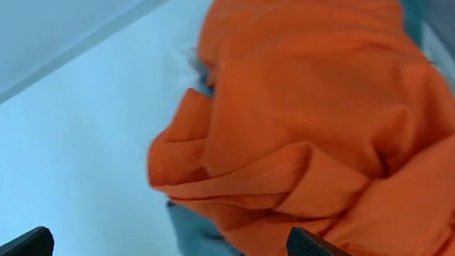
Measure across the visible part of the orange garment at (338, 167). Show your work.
Physical size ≈ 17.6 cm
Opposite edges: (245, 253), (440, 76)
Size in the image = sqrt((440 - 245)^2 + (253 - 76)^2) = 263 px
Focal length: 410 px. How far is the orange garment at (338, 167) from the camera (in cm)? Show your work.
Depth = focal length * physical size / size in the image = 410 * 17.6 / 263 = 27.4 cm
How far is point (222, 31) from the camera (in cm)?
34.5
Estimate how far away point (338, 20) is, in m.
0.299
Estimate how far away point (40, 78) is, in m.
0.580
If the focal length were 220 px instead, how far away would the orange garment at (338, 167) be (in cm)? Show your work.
Depth = focal length * physical size / size in the image = 220 * 17.6 / 263 = 14.7 cm
